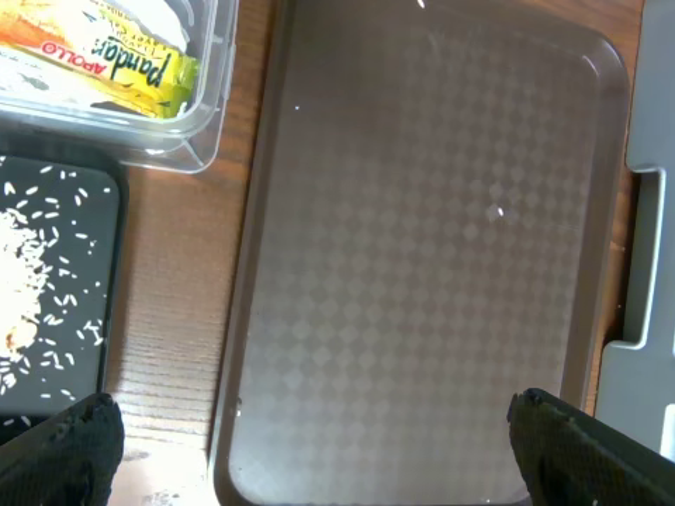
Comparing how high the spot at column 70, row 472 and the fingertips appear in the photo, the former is lower.
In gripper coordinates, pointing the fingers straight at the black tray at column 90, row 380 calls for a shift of 0.141 m to the left and 0.126 m down.
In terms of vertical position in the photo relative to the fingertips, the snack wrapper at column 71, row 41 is further up.
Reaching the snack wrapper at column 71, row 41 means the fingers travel 0.136 m to the left, 0.068 m up and 0.209 m forward.
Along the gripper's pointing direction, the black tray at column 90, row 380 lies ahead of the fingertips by 0.152 m.
